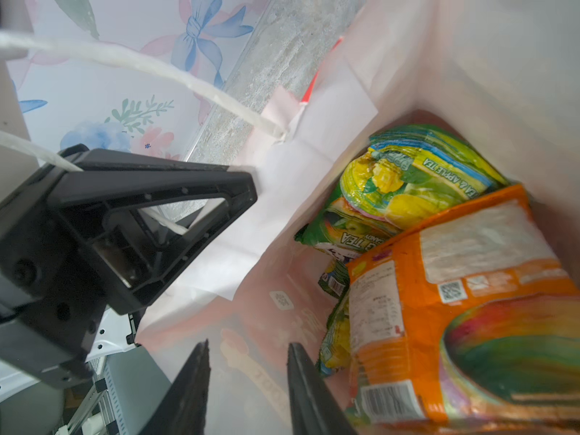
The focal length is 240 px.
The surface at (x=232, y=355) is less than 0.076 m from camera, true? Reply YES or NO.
NO.
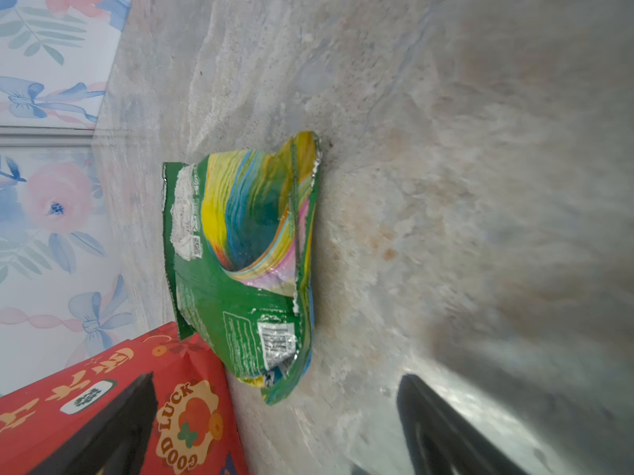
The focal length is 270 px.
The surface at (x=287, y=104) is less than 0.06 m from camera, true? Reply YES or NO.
NO.
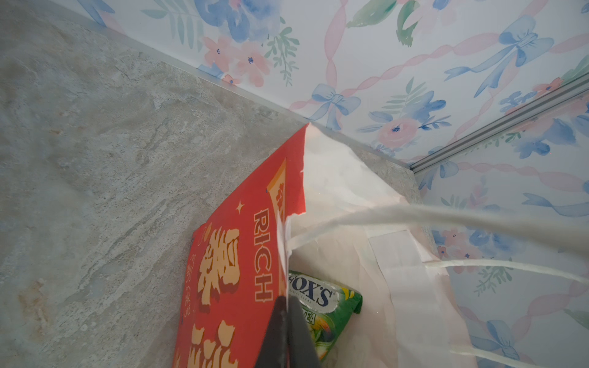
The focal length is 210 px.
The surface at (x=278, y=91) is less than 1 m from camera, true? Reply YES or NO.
YES.
